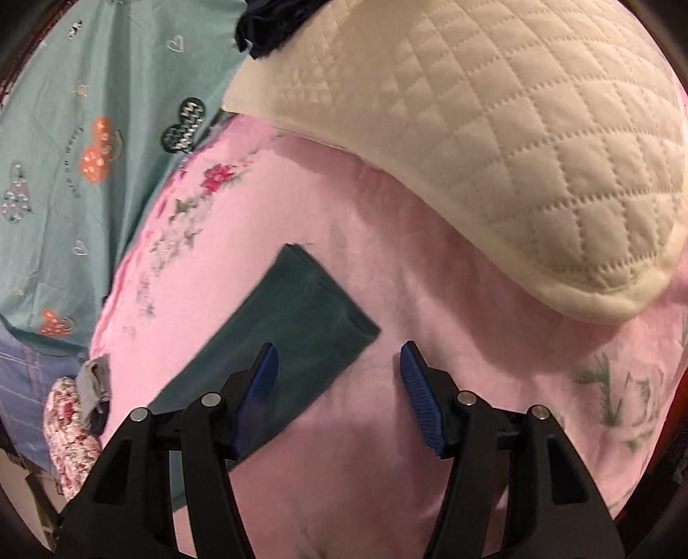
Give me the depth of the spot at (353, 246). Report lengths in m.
0.176m from the camera.
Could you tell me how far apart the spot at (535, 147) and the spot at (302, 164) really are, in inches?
10.3in or so.
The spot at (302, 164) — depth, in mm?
It's 283mm away.
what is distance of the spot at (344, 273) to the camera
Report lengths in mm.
I'd say 169mm.
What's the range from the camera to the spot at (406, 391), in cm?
Estimated at 11.8cm.
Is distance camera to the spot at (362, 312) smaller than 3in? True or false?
False.
